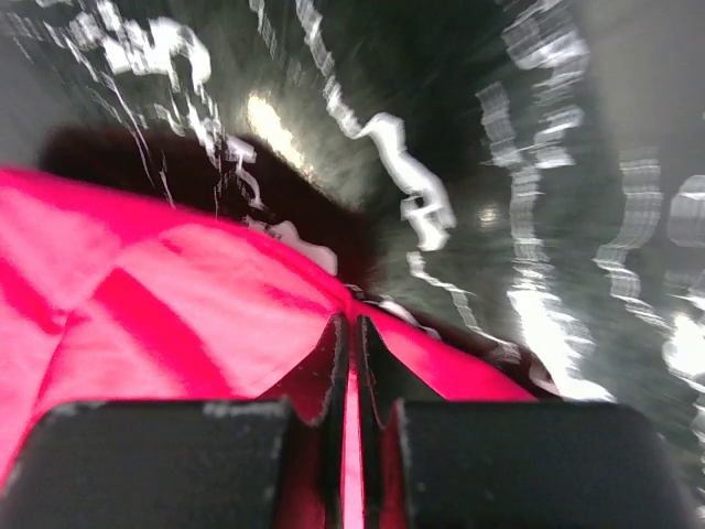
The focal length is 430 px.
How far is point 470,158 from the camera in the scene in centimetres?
13.4

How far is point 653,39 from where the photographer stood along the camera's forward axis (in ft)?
0.356

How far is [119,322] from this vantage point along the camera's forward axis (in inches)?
7.20

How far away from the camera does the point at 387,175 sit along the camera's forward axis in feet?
0.463

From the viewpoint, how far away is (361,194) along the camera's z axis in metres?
0.147

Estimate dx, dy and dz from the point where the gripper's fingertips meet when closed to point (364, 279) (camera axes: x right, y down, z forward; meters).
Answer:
(0.005, -0.015, 0.021)

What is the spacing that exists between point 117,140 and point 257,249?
0.059 meters

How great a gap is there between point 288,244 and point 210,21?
0.076 meters

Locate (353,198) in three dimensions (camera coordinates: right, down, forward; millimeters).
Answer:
(-1, -24, 148)

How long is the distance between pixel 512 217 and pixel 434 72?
55 mm

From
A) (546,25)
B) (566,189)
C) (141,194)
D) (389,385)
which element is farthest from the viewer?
(141,194)

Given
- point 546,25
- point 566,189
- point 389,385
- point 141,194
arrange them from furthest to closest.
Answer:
point 141,194 > point 566,189 > point 546,25 > point 389,385

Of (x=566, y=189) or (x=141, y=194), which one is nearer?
(x=566, y=189)

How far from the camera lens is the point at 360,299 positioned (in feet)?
0.584

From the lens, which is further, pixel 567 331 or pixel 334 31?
pixel 567 331

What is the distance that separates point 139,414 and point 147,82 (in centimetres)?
12.7

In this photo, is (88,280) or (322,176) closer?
(322,176)

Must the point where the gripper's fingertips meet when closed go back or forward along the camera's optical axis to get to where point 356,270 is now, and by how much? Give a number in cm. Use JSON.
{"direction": "forward", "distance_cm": 1.9}

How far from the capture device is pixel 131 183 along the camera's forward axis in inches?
6.08

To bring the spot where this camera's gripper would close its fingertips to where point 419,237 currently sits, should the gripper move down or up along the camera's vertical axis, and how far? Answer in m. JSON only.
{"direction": "up", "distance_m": 0.031}

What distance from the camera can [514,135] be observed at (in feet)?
0.420

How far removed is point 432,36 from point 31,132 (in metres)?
0.136

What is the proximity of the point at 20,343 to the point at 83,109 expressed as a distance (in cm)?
12.1

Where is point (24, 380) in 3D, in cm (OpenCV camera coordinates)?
(-15.9, 5.3, 20.4)

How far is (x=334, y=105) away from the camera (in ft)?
0.421

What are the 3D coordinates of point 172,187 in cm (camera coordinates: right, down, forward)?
(-6.6, -2.9, 15.3)

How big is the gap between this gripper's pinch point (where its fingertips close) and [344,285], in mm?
27
